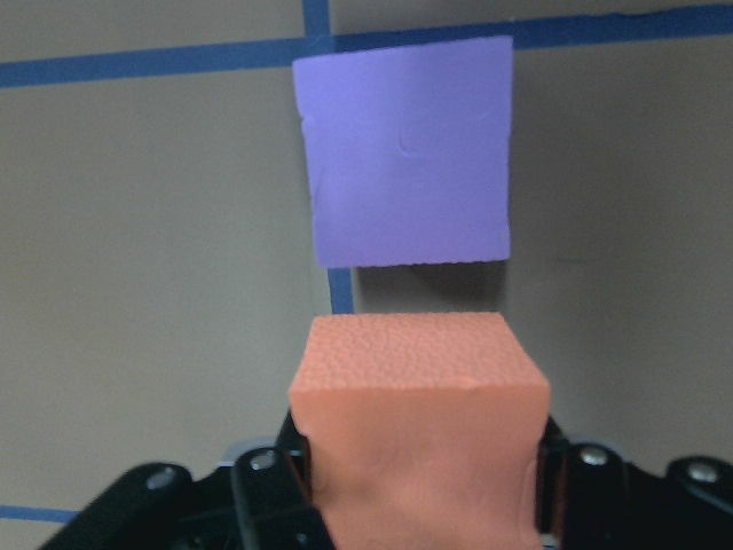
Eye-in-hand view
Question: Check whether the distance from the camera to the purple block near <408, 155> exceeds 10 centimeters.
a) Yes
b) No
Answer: a

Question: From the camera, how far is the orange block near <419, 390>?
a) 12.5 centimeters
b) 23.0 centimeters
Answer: a

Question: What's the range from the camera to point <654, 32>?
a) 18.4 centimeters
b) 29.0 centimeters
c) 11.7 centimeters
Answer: a

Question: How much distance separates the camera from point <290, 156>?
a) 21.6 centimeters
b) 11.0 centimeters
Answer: a

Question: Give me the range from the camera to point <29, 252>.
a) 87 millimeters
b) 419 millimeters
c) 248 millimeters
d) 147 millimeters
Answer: c

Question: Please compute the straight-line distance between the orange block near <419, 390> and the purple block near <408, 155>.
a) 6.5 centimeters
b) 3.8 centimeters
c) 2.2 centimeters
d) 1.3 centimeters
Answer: a

